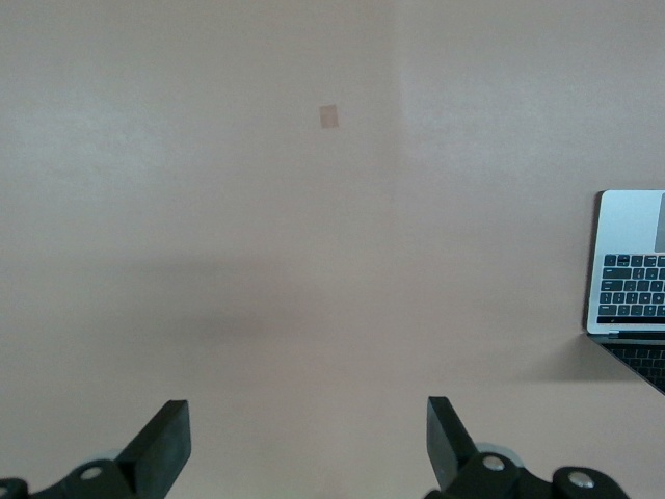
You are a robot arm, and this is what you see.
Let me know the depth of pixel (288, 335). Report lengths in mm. 608 mm.
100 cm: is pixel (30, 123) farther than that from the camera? No.
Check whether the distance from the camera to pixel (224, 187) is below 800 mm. Yes.
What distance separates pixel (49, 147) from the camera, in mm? 569 mm.
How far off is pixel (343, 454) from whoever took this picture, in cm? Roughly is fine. 64 cm.
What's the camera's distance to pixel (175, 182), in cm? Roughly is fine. 57 cm.
